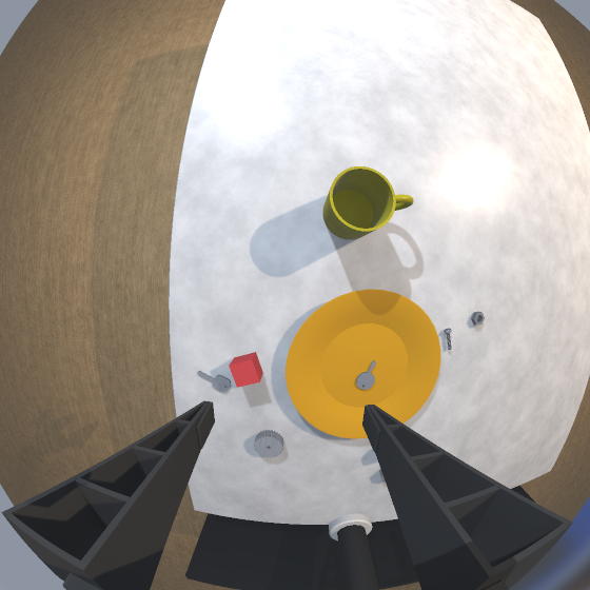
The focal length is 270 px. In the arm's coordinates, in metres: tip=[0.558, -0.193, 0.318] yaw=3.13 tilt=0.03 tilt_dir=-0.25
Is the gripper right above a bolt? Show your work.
Bolt: at (448, 337)
Spot straight below the gripper: (295, 327)
Error right in the picture ≈ 0.232 m
Error up in the picture ≈ -0.012 m
Picture right, in the arm's axes = (cos(yaw), sin(yaw)) = (cos(3.13), sin(3.13)) = (-1.000, 0.012)
Picture up, in the arm's axes = (-sin(yaw), cos(yaw)) = (-0.012, -1.000)
Move = error right × picture right + error up × picture up = 0.232 × (-1.000, 0.012) + (-0.012) × (-0.012, -1.000) = (-0.232, 0.015) m
Goal = tip + move = (0.558, -0.193) + (-0.232, 0.015) = (0.326, -0.178) m
Distance to move = √((-0.232)² + 0.015²) = 0.232 m
Lined up (within 0.02 m)? 0.232 ≥ 0.02, so no
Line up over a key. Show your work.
Key: at (366, 378)
Spot straight below the gripper: (295, 327)
Error right in the picture ≈ 0.105 m
Error up in the picture ≈ -0.073 m
Picture right, in the arm's axes = (cos(yaw), sin(yaw)) = (cos(3.13), sin(3.13)) = (-1.000, 0.012)
Picture up, in the arm's axes = (-sin(yaw), cos(yaw)) = (-0.012, -1.000)
Move = error right × picture right + error up × picture up = 0.105 × (-1.000, 0.012) + (-0.073) × (-0.012, -1.000) = (-0.104, 0.074) m
Goal = tip + move = (0.558, -0.193) + (-0.104, 0.074) = (0.454, -0.119) m
Distance to move = √((-0.104)² + 0.074²) = 0.128 m
Already lined up (within 0.02 m)? 0.128 ≥ 0.02, so no
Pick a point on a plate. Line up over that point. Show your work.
Plate: at (352, 352)
Spot straight below the gripper: (295, 327)
Error right in the picture ≈ 0.081 m
Error up in the picture ≈ -0.033 m
Picture right, in the arm's axes = (cos(yaw), sin(yaw)) = (cos(3.13), sin(3.13)) = (-1.000, 0.012)
Picture up, in the arm's axes = (-sin(yaw), cos(yaw)) = (-0.012, -1.000)
Move = error right × picture right + error up × picture up = 0.081 × (-1.000, 0.012) + (-0.033) × (-0.012, -1.000) = (-0.081, 0.034) m
Goal = tip + move = (0.558, -0.193) + (-0.081, 0.034) = (0.477, -0.159) m
Distance to move = √((-0.081)² + 0.034²) = 0.088 m
Already lined up (within 0.02 m)? 0.088 ≥ 0.02, so no
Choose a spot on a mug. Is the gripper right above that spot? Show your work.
Mug: at (360, 202)
Spot straight below the gripper: (295, 327)
Error right in the picture ≈ 0.085 m
Error up in the picture ≈ 0.175 m
Picture right, in the arm's axes = (cos(yaw), sin(yaw)) = (cos(3.13), sin(3.13)) = (-1.000, 0.012)
Picture up, in the arm's axes = (-sin(yaw), cos(yaw)) = (-0.012, -1.000)
Move = error right × picture right + error up × picture up = 0.085 × (-1.000, 0.012) + 0.175 × (-0.012, -1.000) = (-0.087, -0.174) m
Goal = tip + move = (0.558, -0.193) + (-0.087, -0.174) = (0.471, -0.367) m
Distance to move = √((-0.087)² + (-0.174)²) = 0.195 m
Lined up (within 0.02 m)? 0.195 ≥ 0.02, so no
